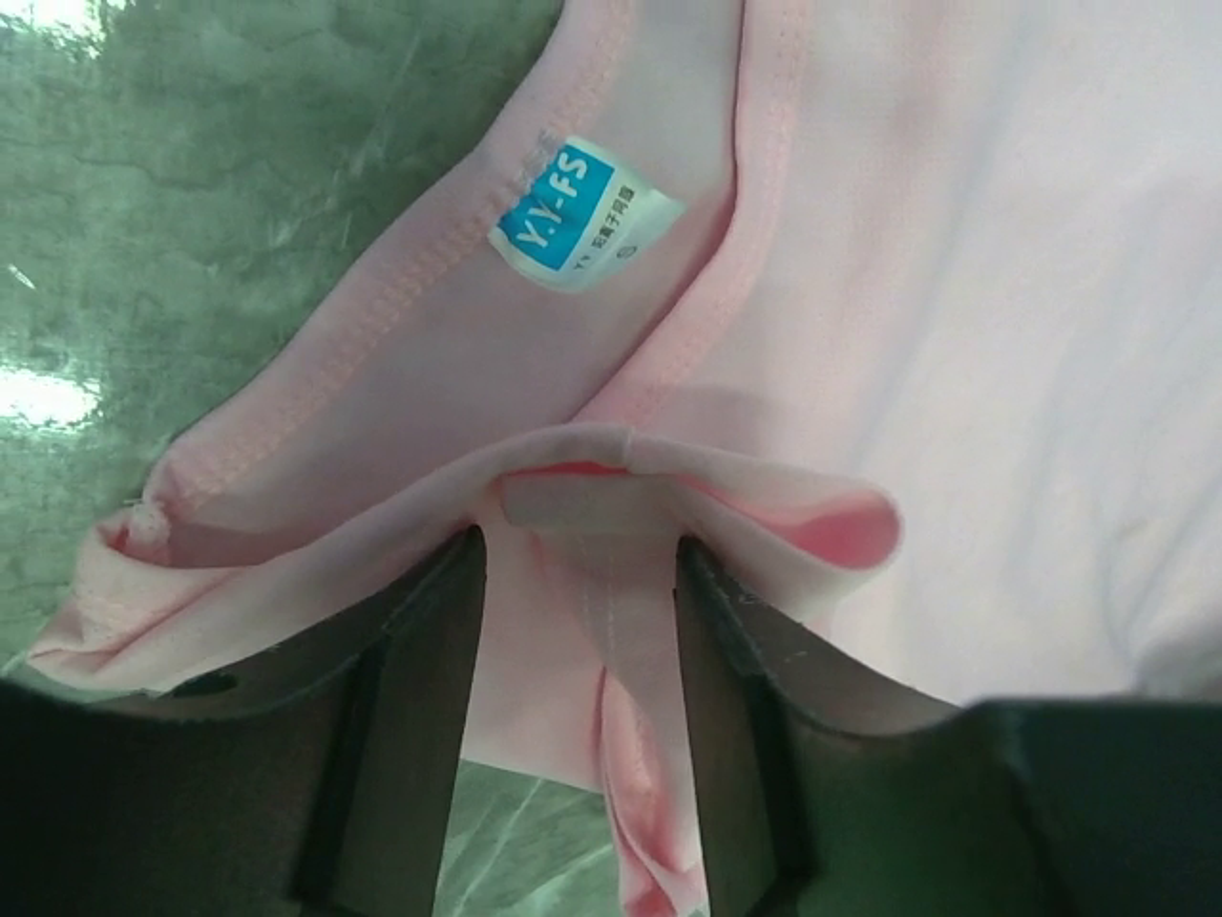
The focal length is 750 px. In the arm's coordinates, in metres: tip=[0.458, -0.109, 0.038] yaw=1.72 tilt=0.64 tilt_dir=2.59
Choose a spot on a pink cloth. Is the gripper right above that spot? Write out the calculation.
Pink cloth: pixel (936, 277)
Where the gripper would land: (566, 537)
Error right in the image ~ 0.108 m
Error up in the image ~ 0.044 m
Image right, in the arm's axes = (cos(yaw), sin(yaw)) = (cos(1.72), sin(1.72)) = (-0.149, 0.989)
Image up, in the arm's axes = (-sin(yaw), cos(yaw)) = (-0.989, -0.149)
Move = error right * image right + error up * image up = 0.108 * (-0.149, 0.989) + 0.044 * (-0.989, -0.149) = (-0.060, 0.100) m
Goal = tip + move = (0.458, -0.109) + (-0.060, 0.100) = (0.398, -0.009) m
Distance to move = sqrt((-0.060)**2 + 0.100**2) = 0.117 m
Lined up (within 0.02 m)? 0.117 >= 0.02, so no
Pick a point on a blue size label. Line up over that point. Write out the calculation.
Blue size label: pixel (545, 228)
Where the gripper would land: (566, 537)
Error right in the image ~ -0.002 m
Error up in the image ~ 0.061 m
Image right, in the arm's axes = (cos(yaw), sin(yaw)) = (cos(1.72), sin(1.72)) = (-0.149, 0.989)
Image up, in the arm's axes = (-sin(yaw), cos(yaw)) = (-0.989, -0.149)
Move = error right * image right + error up * image up = -0.002 * (-0.149, 0.989) + 0.061 * (-0.989, -0.149) = (-0.060, -0.011) m
Goal = tip + move = (0.458, -0.109) + (-0.060, -0.011) = (0.398, -0.120) m
Distance to move = sqrt((-0.060)**2 + (-0.011)**2) = 0.061 m
Lined up to begin with (within 0.02 m)? 0.061 >= 0.02, so no
